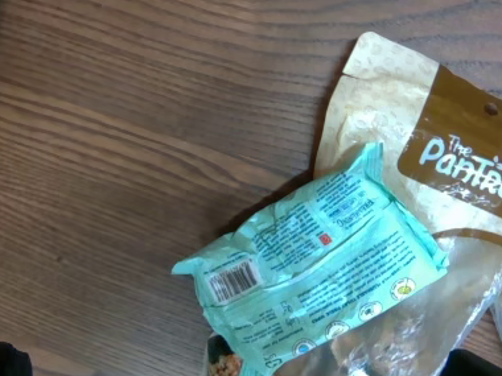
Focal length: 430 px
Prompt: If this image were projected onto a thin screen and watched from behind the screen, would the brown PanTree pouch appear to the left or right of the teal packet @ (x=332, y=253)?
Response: Left.

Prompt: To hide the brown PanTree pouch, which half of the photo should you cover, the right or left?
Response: Right.

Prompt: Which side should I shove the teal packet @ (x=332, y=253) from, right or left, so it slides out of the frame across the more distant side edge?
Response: Right.

